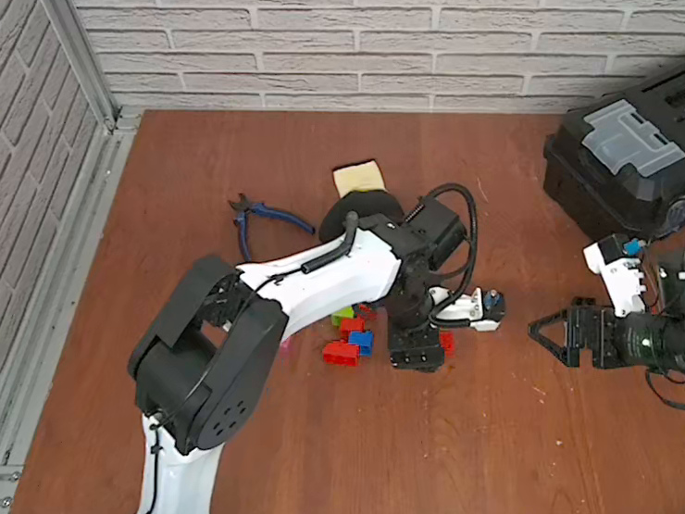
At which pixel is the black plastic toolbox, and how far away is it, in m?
(631, 163), 0.925 m
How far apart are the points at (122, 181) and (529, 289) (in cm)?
69.8
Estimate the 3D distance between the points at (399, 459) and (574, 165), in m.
0.481
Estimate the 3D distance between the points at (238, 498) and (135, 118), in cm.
71.0
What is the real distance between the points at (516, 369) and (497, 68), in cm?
53.5
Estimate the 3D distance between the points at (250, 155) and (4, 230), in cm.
39.7
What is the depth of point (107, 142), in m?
1.232
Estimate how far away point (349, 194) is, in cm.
109.5
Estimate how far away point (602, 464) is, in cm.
85.1
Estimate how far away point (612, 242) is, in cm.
75.9
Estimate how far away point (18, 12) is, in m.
0.985
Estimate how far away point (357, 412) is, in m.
0.887
